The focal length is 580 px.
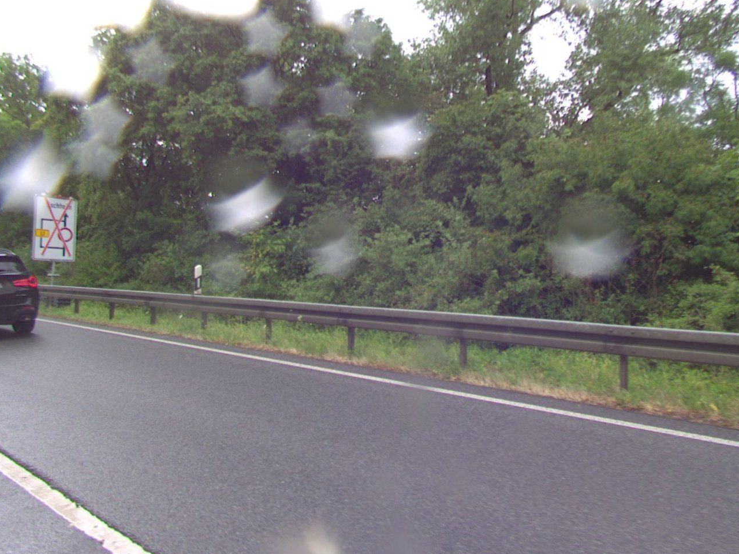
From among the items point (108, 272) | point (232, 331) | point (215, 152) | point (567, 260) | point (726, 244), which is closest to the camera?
point (726, 244)

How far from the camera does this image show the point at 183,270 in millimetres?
16471

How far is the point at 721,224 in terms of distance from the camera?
7.38 meters

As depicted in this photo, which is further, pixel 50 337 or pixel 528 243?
pixel 50 337

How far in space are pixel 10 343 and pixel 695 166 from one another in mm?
11221

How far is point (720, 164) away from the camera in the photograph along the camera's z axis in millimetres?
9725

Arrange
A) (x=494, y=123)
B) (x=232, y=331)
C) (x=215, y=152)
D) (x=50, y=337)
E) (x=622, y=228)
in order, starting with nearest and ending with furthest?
(x=622, y=228), (x=50, y=337), (x=494, y=123), (x=232, y=331), (x=215, y=152)

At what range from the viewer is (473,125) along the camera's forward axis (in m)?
11.6

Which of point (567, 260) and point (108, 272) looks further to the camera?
point (108, 272)

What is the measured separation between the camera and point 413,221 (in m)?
11.4

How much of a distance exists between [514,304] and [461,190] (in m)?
3.64

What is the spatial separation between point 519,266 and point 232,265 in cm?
764

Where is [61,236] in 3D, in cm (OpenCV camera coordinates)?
(-984, -126, 1852)

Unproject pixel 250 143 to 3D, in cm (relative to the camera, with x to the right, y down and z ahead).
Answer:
(-330, -361, 1582)

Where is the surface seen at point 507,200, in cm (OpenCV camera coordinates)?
(229, -124, 950)

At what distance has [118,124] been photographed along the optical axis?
17950 millimetres

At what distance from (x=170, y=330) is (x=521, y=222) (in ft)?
23.4

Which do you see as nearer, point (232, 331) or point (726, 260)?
point (726, 260)

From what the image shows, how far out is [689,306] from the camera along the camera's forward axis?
773 centimetres

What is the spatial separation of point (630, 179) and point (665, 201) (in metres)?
0.56

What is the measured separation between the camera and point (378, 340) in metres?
9.71

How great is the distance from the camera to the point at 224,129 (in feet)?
46.6

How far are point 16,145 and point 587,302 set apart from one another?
2748 cm
